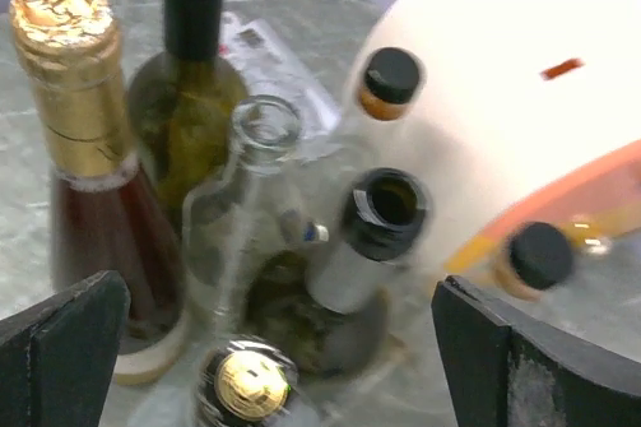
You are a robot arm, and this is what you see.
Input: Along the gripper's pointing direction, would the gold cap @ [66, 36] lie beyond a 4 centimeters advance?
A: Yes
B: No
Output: A
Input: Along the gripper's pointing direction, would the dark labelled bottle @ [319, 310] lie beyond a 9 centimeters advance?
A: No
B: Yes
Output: A
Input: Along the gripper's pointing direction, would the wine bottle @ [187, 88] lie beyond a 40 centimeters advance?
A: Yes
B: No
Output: B
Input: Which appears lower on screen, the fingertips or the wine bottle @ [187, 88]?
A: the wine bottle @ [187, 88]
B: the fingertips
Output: B
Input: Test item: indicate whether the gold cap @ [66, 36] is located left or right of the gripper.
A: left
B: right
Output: A
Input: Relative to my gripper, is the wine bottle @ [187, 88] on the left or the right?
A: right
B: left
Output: B
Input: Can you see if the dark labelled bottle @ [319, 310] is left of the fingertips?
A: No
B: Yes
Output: A
